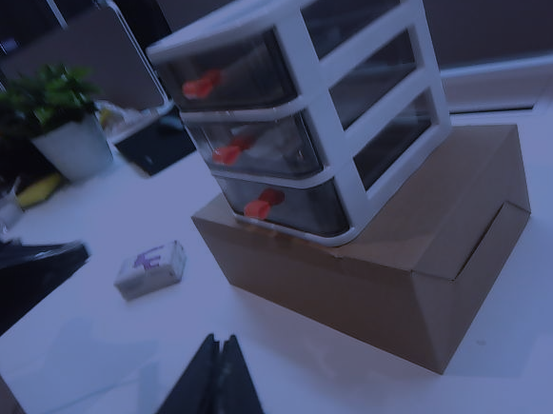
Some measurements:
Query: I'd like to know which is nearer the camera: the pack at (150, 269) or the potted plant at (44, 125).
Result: The pack.
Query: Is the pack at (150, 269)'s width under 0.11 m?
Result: yep
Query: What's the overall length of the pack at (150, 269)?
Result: It's about 0.088 m long.
